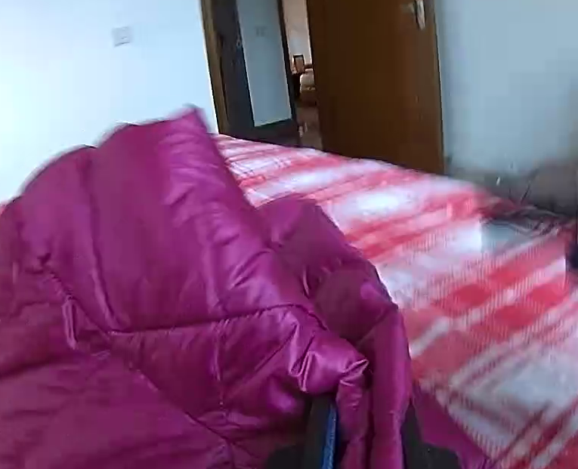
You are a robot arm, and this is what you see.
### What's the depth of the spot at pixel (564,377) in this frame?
Roughly 23.4cm from the viewpoint.

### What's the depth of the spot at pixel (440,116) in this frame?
Roughly 223.8cm from the viewpoint.

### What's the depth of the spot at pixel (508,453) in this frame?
Roughly 19.5cm from the viewpoint.

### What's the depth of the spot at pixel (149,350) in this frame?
Roughly 15.1cm from the viewpoint.

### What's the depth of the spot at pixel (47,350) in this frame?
Roughly 16.2cm from the viewpoint.

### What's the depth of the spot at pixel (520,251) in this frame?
Roughly 38.1cm from the viewpoint.

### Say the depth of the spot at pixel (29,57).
Estimated at 178.5cm.

